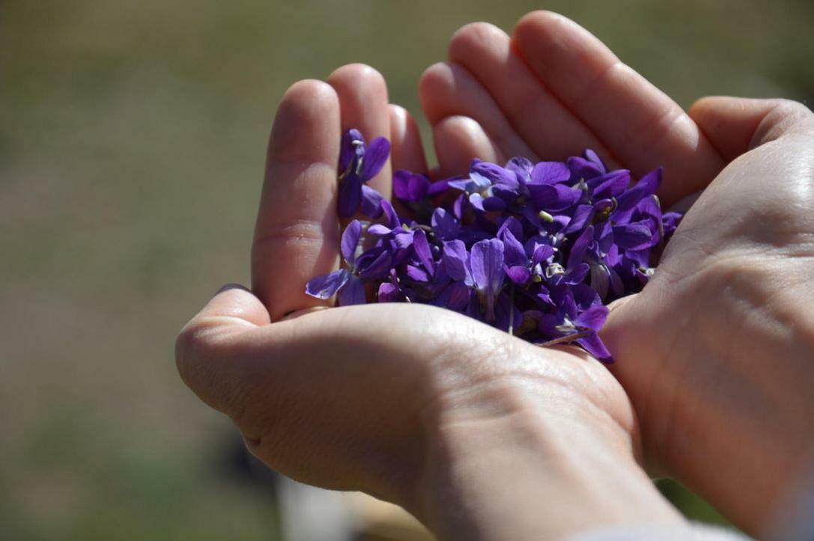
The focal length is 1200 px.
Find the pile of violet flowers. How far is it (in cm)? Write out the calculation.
Position in the image: (498, 240)
Edge pixels: (345, 233), (657, 246)
Size in the image = sqrt((657 - 345)^2 + (246 - 233)^2) = 312 px
Real size: about 7.5 cm
Distance = focal length * real size / size in the image = 1200 * 7.5 / 312 = 28.8 cm
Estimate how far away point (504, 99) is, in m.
0.331
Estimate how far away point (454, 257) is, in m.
0.275
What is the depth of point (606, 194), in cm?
29.8
